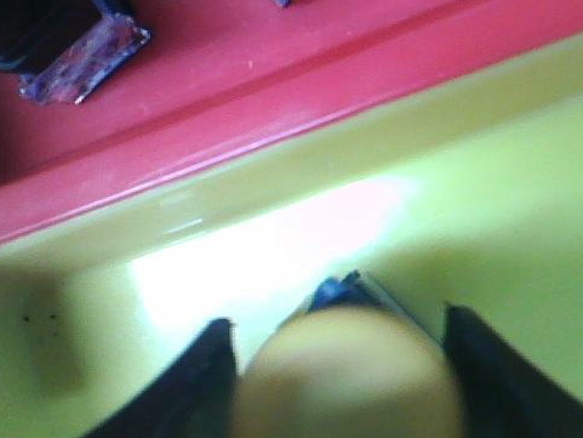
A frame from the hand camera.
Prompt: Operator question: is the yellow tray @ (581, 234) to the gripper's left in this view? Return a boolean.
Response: False

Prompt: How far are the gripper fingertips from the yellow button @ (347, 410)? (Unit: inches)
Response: 1.0

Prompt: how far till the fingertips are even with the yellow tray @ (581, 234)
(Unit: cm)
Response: 4.9

